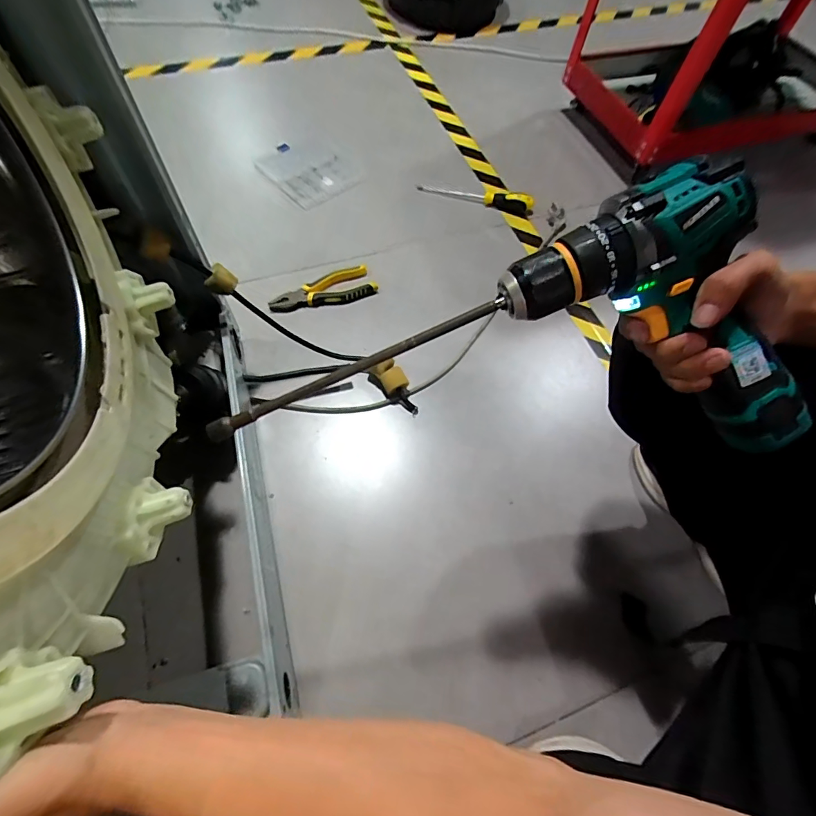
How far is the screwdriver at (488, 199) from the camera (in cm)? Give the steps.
Edges: (418, 185), (531, 214)
Real size across the view ≈ 24.9 cm
Size in pixels = √((531 − 418)² + (214 − 185)²) = 117 px
Focal length ≈ 440 px
Depth = focal length × real size / size in pixels = 440 × 24.9 / 117 = 93.6 cm
